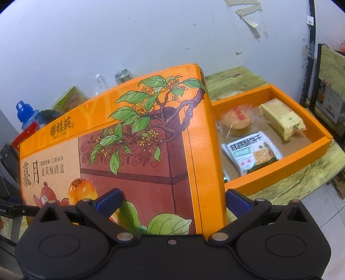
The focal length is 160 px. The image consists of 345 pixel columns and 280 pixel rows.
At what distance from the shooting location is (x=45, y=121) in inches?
19.56

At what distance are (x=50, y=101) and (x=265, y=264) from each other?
815 mm

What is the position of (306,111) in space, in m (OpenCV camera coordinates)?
(0.308, -0.091, 0.271)

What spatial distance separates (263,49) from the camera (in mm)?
547

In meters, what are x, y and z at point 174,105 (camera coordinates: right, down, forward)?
(0.001, -0.037, 0.128)

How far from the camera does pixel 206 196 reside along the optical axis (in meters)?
0.111

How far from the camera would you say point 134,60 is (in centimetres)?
53.1

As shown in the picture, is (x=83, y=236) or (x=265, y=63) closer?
(x=83, y=236)

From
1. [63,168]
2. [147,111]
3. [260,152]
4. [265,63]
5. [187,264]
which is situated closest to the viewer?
[187,264]

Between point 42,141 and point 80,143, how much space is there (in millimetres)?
96

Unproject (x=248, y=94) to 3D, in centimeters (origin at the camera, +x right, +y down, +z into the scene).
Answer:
(19.9, -14.9, 37.6)

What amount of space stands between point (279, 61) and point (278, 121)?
57.4 cm

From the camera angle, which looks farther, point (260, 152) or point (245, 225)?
point (260, 152)

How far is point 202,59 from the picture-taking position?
568mm

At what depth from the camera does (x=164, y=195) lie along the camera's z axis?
0.393ft

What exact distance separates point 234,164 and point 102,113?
0.821 ft

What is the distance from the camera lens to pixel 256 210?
2.88 inches

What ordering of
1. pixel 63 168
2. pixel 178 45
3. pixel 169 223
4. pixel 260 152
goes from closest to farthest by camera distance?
pixel 169 223
pixel 63 168
pixel 260 152
pixel 178 45

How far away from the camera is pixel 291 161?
22.3cm

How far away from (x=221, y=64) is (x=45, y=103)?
0.797 m

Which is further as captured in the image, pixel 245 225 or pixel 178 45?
pixel 178 45

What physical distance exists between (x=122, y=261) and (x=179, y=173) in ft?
0.272

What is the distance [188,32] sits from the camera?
0.483 m
